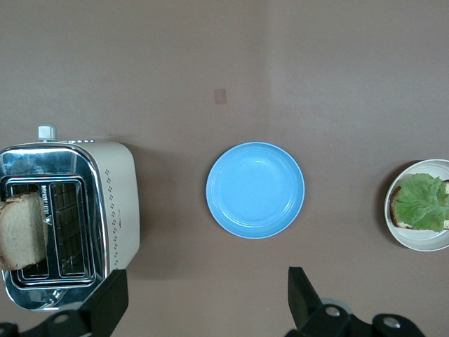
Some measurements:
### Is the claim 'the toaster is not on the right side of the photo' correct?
yes

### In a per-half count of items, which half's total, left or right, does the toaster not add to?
right

